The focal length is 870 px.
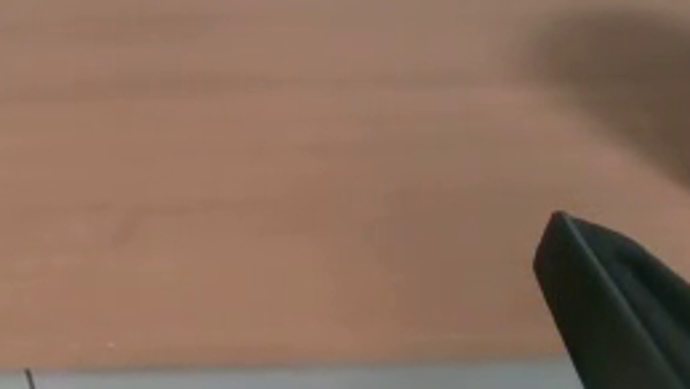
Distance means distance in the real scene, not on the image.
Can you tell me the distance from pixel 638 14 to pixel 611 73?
10.4cm

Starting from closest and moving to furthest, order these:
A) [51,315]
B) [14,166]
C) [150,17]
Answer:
1. [51,315]
2. [14,166]
3. [150,17]

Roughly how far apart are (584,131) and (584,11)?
0.614 feet

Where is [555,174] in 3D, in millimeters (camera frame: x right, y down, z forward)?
(125, -11, 576)

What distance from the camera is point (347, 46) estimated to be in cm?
70.1

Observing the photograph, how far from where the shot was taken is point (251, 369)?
46.0 centimetres

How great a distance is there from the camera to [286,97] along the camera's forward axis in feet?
2.075

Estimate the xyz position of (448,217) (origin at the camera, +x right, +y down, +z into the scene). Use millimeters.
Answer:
(58, 14, 533)

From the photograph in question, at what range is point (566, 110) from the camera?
25.34 inches

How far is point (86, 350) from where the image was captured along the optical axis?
422 mm

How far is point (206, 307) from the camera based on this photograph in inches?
17.86

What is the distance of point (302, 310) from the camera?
459mm

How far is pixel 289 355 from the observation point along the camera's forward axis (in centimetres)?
44.1

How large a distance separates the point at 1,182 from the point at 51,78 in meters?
0.137

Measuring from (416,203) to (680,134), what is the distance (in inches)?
7.69

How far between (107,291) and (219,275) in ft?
0.205

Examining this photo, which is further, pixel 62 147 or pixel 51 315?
pixel 62 147

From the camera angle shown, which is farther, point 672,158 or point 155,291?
point 672,158

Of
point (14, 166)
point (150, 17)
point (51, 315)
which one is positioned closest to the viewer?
point (51, 315)

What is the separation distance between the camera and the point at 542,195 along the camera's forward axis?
0.556 metres

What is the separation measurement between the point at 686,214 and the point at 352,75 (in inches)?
9.56

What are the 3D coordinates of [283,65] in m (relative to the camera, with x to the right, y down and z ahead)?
(-0.049, -0.097, 0.672)
